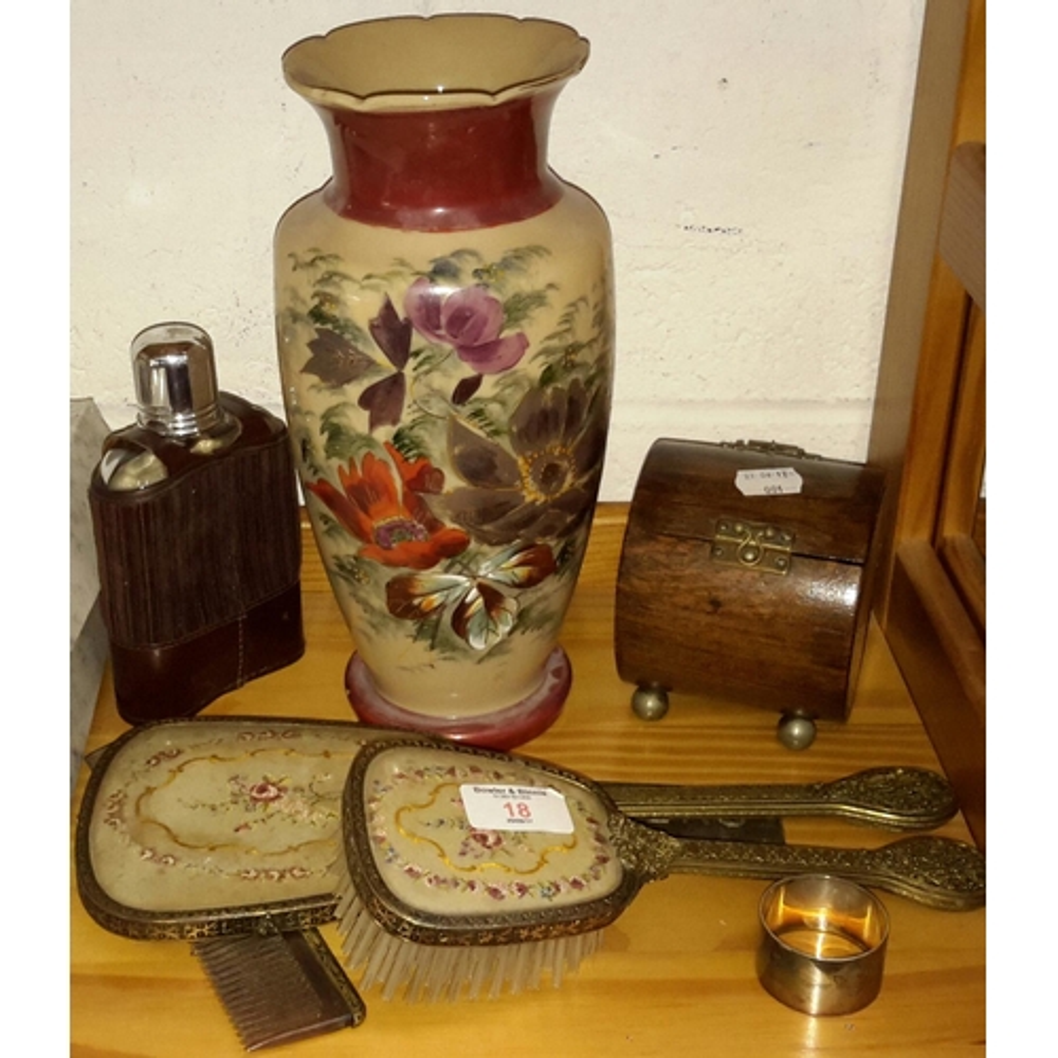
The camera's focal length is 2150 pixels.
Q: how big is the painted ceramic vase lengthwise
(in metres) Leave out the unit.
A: 0.270
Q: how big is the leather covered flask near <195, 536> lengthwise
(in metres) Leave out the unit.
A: 0.156
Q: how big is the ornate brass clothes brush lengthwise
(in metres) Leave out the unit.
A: 0.231
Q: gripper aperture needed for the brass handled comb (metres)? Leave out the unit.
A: 0.044
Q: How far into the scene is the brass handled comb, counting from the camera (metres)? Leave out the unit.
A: 0.769
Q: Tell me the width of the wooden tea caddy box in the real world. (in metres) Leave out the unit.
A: 0.106
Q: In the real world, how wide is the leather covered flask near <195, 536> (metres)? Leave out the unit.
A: 0.081
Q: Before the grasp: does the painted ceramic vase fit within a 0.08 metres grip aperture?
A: No.
